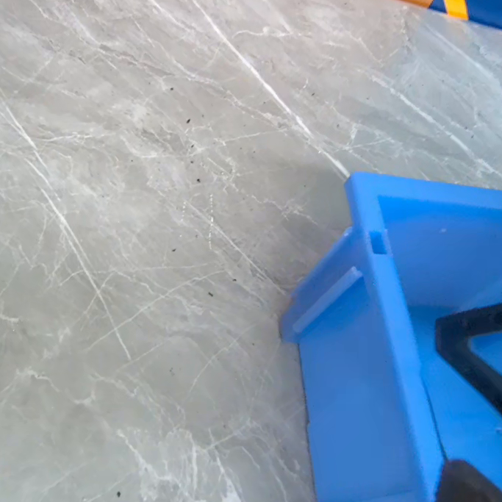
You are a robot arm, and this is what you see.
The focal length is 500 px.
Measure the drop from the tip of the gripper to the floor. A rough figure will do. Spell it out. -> Eighteen centimetres
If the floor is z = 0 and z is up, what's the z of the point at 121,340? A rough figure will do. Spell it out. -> Zero centimetres
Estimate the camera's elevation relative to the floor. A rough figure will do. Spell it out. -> Twenty-eight centimetres
